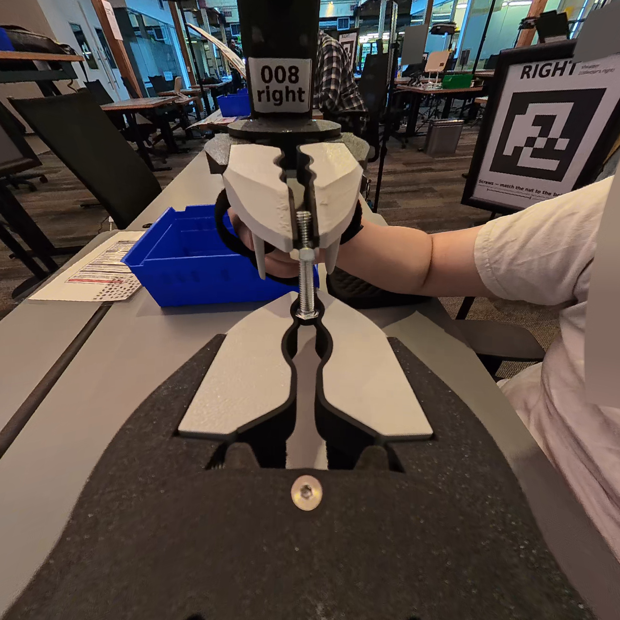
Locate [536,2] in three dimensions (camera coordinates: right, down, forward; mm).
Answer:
(3571, -4849, 4101)

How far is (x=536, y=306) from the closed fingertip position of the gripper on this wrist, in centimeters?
183.2

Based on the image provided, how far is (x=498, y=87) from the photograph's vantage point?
1.852 feet

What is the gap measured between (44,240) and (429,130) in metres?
4.461

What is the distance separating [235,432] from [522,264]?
360 millimetres

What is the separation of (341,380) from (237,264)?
350 millimetres

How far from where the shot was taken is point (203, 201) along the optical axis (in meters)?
0.914

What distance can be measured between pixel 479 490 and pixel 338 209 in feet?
0.299

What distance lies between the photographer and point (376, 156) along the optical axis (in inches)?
83.11

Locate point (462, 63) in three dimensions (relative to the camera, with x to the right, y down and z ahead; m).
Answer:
(2.710, -4.373, 4.620)

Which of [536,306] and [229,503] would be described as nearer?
[229,503]

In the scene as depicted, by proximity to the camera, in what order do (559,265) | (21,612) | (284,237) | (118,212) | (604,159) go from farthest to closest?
(118,212) > (604,159) > (559,265) > (284,237) > (21,612)

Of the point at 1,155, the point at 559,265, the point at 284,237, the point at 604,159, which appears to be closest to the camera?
the point at 284,237

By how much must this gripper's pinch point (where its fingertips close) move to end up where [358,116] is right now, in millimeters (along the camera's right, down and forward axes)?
(347, -1369, 1706)

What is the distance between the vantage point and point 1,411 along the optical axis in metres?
0.323

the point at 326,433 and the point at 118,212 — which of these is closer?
the point at 326,433

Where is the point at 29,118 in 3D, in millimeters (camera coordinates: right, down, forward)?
(-836, -572, 775)

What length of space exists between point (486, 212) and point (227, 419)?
2.950 meters

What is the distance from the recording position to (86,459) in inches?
10.99

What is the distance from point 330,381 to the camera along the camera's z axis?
0.078 meters

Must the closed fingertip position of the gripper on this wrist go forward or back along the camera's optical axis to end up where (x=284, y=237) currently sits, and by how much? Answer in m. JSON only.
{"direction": "back", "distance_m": 0.054}

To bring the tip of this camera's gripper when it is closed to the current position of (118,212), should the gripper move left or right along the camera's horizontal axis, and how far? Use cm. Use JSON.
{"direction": "left", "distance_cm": 72.6}

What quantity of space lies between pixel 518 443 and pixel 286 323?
321 mm

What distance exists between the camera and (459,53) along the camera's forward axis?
4.655 meters

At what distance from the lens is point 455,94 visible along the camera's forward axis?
353.9 centimetres

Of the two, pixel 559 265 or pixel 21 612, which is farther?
pixel 559 265

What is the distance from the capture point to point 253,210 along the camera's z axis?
99mm
